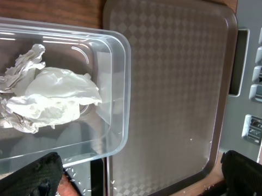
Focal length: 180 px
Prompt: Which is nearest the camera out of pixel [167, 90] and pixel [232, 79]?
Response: That's pixel [167, 90].

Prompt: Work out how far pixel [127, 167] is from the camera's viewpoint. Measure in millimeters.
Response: Looks like 339 mm.

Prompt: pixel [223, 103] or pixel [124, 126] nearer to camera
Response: Should be pixel [124, 126].

